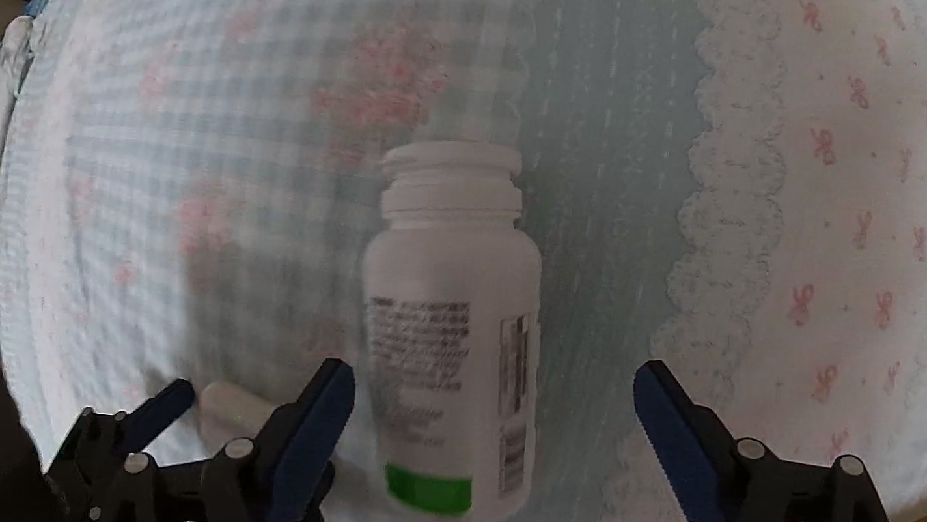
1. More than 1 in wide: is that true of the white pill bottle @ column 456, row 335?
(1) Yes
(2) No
(1)
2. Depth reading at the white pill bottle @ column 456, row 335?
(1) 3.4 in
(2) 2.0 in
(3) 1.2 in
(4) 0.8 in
(1)
